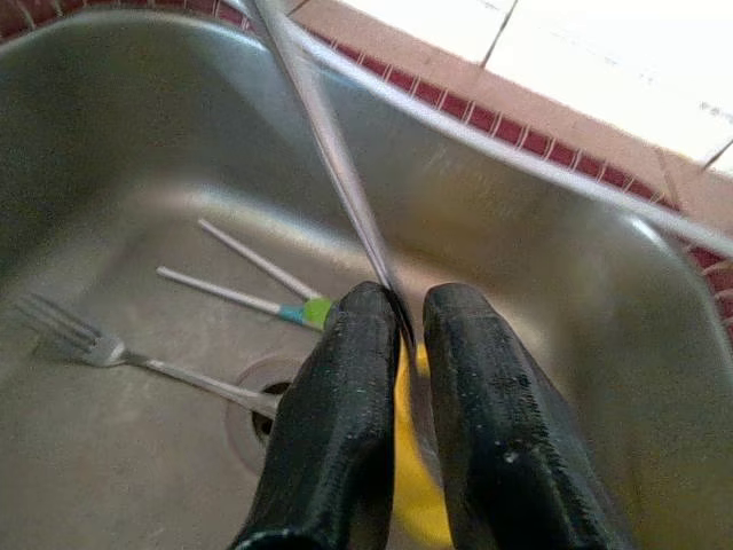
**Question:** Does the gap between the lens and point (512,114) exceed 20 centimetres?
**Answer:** yes

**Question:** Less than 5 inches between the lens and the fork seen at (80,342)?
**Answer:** no

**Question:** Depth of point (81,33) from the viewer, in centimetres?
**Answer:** 25.6 centimetres

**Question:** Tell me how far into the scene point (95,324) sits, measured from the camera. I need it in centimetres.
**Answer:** 30.1 centimetres

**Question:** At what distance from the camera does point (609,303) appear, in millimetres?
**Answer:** 311 millimetres

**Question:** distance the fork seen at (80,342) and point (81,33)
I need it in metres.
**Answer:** 0.182 metres

